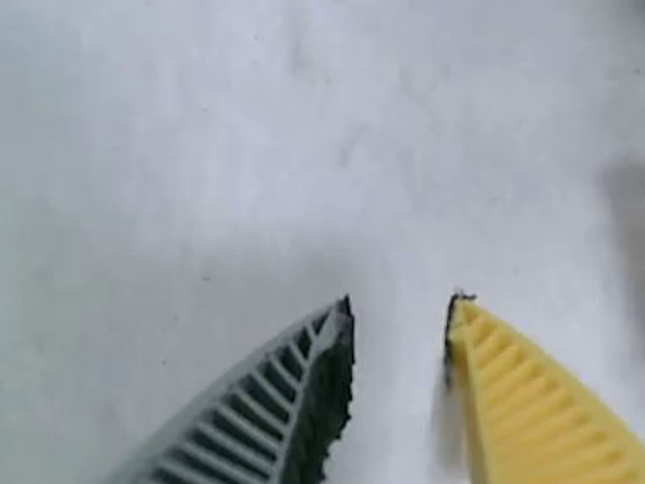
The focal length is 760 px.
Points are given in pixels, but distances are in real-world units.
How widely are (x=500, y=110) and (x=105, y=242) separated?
96 mm

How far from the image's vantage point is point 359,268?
6.69 inches

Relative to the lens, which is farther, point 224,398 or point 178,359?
point 178,359

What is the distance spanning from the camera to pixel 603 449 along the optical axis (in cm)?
9.4

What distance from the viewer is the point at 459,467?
156mm

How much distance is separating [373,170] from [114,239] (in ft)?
0.206

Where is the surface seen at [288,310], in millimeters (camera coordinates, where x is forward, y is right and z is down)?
(172, -7, 15)

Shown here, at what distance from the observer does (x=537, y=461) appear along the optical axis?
0.095 metres

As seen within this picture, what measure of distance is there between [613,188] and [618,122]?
0.015 metres

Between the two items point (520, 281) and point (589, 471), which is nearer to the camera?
point (589, 471)

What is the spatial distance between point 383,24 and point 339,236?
0.053 meters

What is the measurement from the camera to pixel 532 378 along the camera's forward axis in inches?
4.32

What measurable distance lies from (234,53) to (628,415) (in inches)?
4.82

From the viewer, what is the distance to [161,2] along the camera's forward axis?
19.7 centimetres

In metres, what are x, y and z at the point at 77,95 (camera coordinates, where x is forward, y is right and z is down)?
(0.196, -0.060, -0.036)

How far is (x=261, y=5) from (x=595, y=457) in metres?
0.138

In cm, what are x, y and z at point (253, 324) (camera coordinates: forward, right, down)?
(17.3, -1.5, 1.8)

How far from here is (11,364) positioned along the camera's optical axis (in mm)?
184

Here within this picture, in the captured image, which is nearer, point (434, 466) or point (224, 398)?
point (224, 398)

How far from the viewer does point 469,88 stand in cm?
17.3

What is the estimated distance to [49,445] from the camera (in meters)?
0.178
